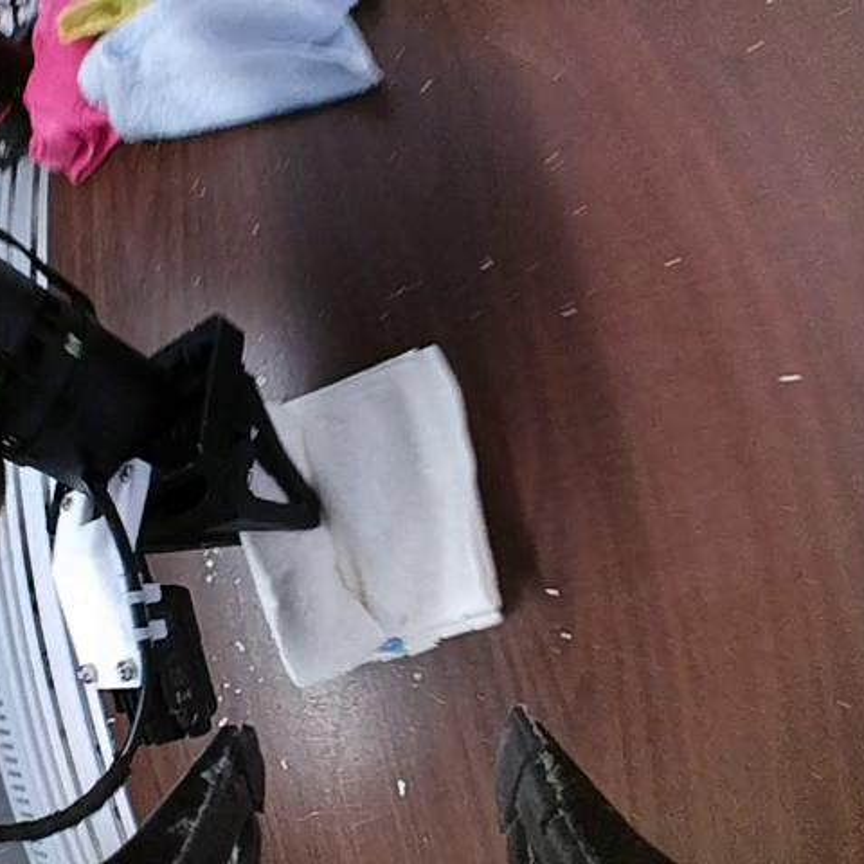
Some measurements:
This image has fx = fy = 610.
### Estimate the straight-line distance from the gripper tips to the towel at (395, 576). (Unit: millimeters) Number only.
178

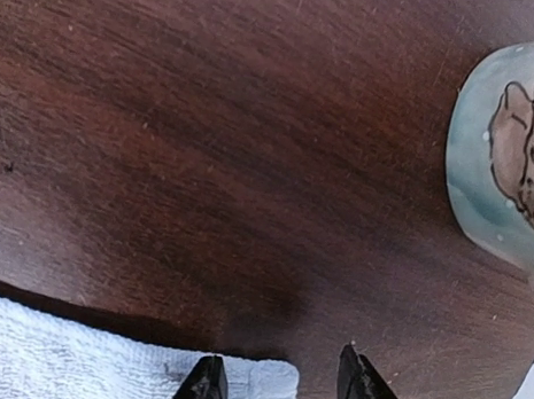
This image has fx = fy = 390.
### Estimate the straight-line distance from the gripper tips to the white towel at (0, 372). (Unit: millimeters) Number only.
78

